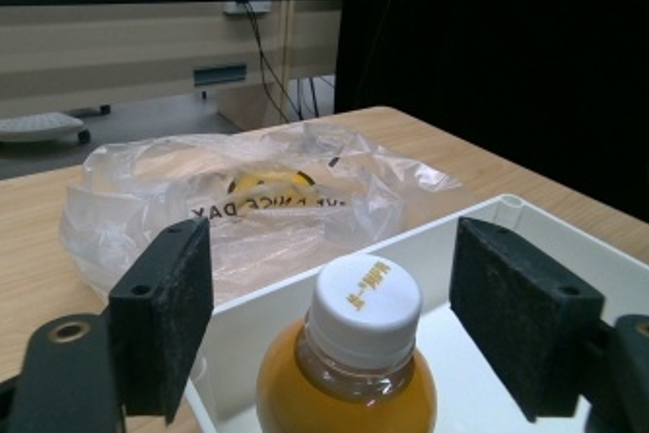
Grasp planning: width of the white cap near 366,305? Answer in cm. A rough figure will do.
2 cm.
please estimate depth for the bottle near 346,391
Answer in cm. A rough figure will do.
10 cm.
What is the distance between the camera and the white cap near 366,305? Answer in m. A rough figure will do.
0.09 m.
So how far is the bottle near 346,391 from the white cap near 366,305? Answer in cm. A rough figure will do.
2 cm.
